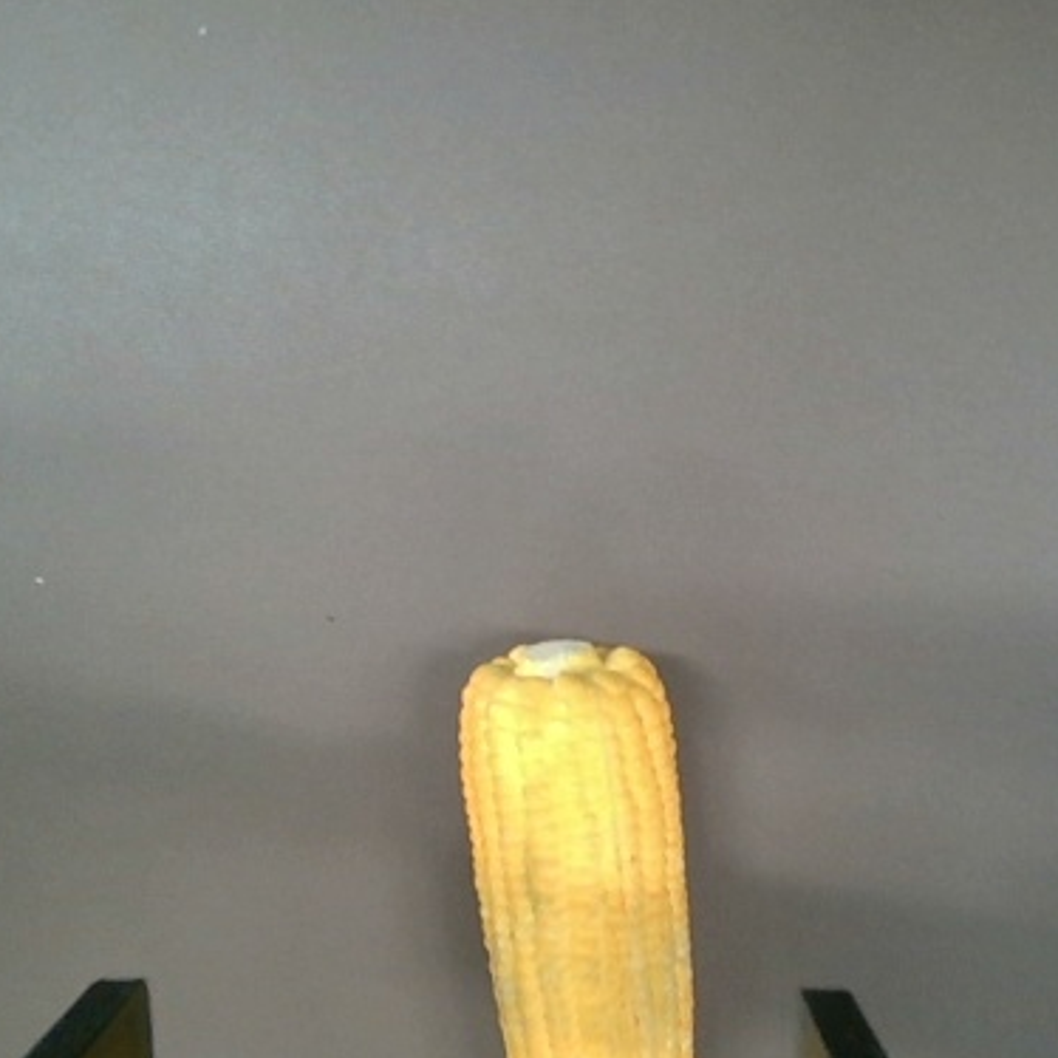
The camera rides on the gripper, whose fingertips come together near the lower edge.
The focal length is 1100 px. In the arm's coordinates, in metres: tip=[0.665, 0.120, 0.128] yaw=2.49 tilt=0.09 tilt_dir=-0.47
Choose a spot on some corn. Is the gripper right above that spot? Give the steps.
Corn: pixel (570, 787)
Spot straight below the gripper: (538, 828)
Offset right in the image ≈ 0.008 m
Offset up in the image ≈ 0.010 m
Image right, in the arm's axes = (cos(yaw), sin(yaw)) = (cos(2.49), sin(2.49)) = (-0.795, 0.606)
Image up, in the arm's axes = (-sin(yaw), cos(yaw)) = (-0.606, -0.795)
Move = offset right × image right + offset up × image up = 0.008 × (-0.795, 0.606) + 0.010 × (-0.606, -0.795) = (-0.012, -0.003) m
Target = tip + move = (0.665, 0.120) + (-0.012, -0.003) = (0.653, 0.117) m
Distance to move = √((-0.012)² + (-0.003)²) = 0.012 m
Lined up (within 0.02 m)? 0.012 < 0.02, so yes
